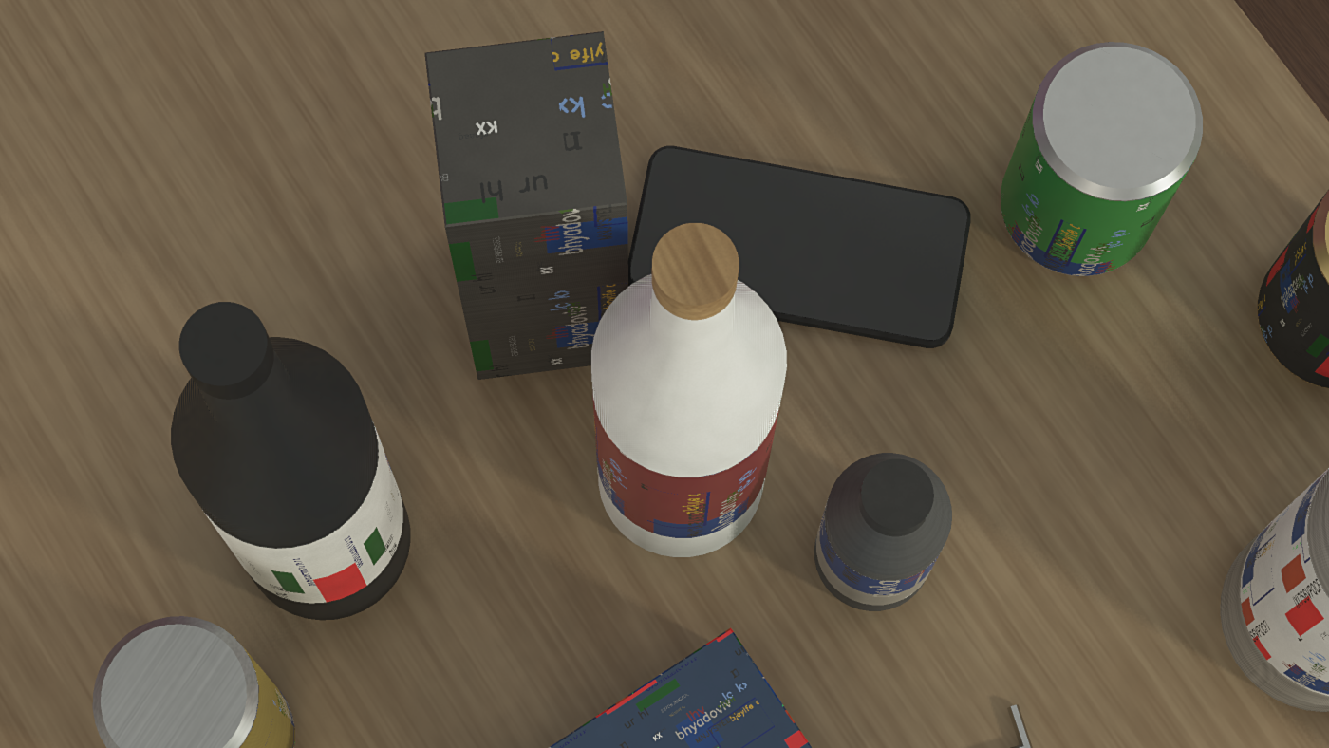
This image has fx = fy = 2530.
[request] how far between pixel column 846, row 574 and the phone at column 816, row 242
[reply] Best guess: 17.3 cm.
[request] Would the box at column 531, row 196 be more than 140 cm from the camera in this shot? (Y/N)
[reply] N
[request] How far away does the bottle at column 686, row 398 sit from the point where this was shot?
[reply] Approximately 94.4 cm.
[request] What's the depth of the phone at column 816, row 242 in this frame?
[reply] I'd estimate 118.4 cm.
